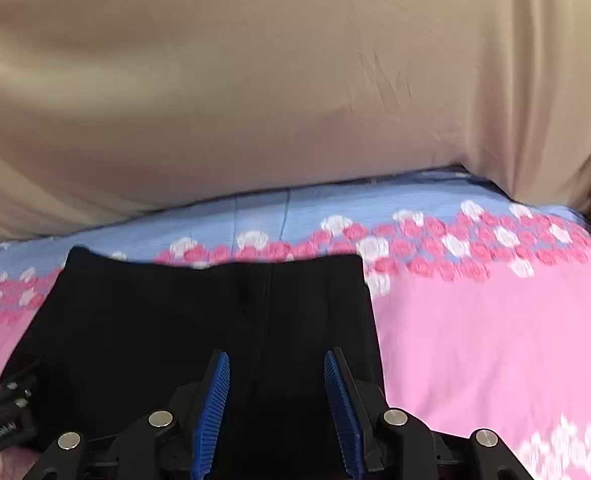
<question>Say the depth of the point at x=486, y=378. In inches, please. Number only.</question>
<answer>7.5</answer>
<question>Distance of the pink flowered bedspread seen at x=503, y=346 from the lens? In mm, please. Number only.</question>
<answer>213</answer>
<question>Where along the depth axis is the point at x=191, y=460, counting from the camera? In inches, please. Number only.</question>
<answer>2.3</answer>
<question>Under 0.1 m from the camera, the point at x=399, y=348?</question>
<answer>no</answer>
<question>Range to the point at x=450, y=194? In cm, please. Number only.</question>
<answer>40.5</answer>
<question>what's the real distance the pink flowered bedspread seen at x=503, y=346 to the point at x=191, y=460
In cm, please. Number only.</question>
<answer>25.8</answer>
